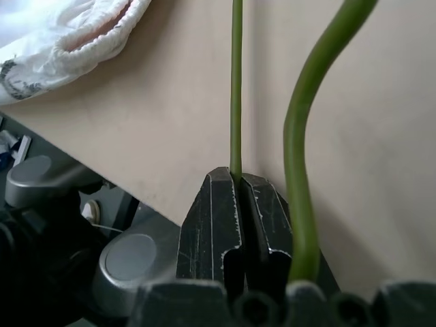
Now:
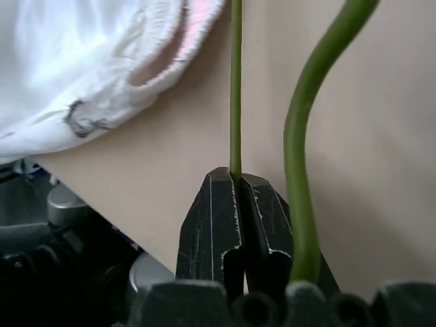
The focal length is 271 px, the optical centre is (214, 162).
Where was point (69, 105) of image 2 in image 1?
[2, 66]
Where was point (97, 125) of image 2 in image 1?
[32, 89]
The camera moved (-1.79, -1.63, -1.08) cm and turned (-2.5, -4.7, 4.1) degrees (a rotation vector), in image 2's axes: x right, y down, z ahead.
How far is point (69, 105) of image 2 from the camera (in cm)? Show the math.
Same point in image 1: (2, 66)
Lens distortion: small
Without the rotation = (2, 66) rotated by (2.5, 4.7, -4.1) degrees = (27, 73)
Disparity in x = 27 − 69 = -42 px
Pixels from centre = 27 − 214 = -187 px
Depth = (focal length × move right − pixels from centre × move ahead) / disparity = (271 × (-1.79) − (-187) × (-1.08)) / (-42) = (-485.09 − 201.96) / (-42) = -687.05 / (-42) = 16.4 cm
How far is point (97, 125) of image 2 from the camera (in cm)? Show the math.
Same point in image 1: (32, 89)
Lens distortion: small
Without the rotation = (32, 89) rotated by (2.5, 4.7, -4.1) degrees = (56, 92)
Disparity in x = 56 − 97 = -41 px
Pixels from centre = 56 − 214 = -158 px
Depth = (focal length × move right − pixels from centre × move ahead) / disparity = (271 × (-1.79) − (-158) × (-1.08)) / (-41) = (-485.09 − 170.64) / (-41) = -655.73 / (-41) = 16.0 cm
